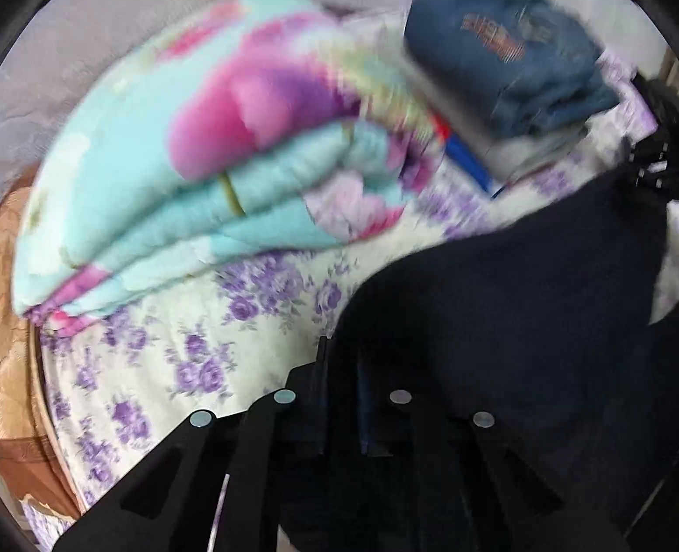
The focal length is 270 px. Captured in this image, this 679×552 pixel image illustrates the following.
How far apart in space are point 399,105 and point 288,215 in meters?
0.11

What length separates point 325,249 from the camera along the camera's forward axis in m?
0.20

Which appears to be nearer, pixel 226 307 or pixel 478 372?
pixel 478 372

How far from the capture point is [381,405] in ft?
0.24

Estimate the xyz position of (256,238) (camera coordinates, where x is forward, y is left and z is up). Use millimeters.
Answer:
(185, 59, 27)

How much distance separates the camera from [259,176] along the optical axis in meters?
0.15

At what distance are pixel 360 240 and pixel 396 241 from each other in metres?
0.03

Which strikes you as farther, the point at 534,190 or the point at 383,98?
the point at 534,190

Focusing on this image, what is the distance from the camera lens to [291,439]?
63 mm

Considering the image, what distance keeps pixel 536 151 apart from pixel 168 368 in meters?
0.38

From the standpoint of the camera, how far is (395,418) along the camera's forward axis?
0.07 metres

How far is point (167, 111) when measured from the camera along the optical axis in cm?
14.1

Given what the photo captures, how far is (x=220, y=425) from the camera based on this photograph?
6.7cm

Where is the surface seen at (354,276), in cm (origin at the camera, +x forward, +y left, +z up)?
(19.6, -1.1, 0.0)

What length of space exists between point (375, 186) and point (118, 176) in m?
0.19

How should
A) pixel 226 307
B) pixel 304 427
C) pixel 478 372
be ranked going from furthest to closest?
pixel 226 307 > pixel 478 372 > pixel 304 427

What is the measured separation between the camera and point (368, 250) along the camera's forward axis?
7.96 inches

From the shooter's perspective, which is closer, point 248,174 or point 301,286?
point 248,174

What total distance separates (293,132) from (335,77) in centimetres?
5.0

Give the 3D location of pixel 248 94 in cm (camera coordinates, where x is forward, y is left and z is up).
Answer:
(13.0, 5.6, 11.1)

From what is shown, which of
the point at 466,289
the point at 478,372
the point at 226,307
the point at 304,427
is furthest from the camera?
the point at 226,307

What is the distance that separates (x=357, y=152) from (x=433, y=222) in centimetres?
9.2

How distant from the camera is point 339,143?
0.14m
